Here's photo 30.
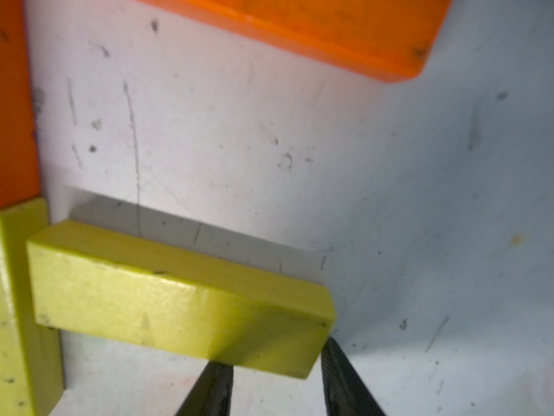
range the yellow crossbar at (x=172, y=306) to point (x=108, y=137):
0.05 metres
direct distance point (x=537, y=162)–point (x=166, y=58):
0.11 metres
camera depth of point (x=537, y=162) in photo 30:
0.07 metres
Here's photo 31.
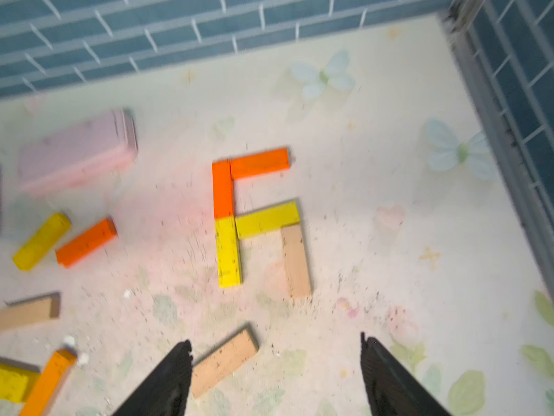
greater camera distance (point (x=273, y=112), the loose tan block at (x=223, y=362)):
point (x=273, y=112)
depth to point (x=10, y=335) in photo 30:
0.07 metres
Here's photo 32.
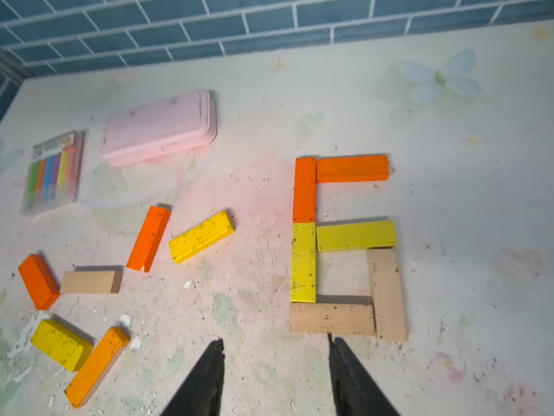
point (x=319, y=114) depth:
0.37 metres
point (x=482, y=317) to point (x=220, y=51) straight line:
0.58 metres
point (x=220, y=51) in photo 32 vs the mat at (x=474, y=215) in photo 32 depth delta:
0.21 metres
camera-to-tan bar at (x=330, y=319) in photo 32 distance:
0.25 metres
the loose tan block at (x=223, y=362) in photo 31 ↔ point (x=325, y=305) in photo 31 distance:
0.15 metres
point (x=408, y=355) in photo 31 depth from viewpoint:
0.27 metres
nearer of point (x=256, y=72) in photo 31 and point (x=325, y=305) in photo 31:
point (x=325, y=305) in photo 31
